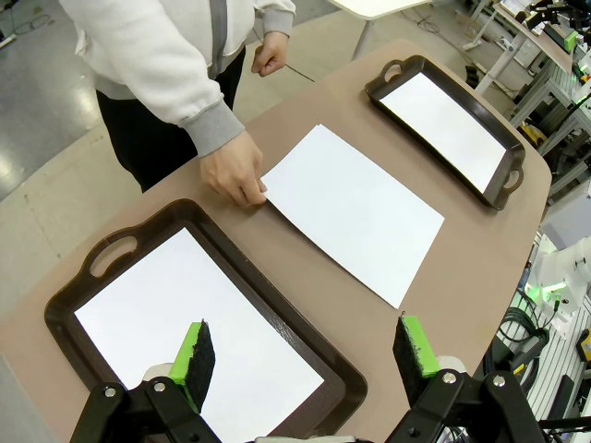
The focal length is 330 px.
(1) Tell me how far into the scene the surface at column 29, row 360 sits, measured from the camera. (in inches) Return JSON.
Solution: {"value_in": 13.8}
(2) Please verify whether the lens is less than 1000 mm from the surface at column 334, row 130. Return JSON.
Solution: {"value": true}
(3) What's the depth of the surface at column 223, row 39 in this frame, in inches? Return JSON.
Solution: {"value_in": 20.5}
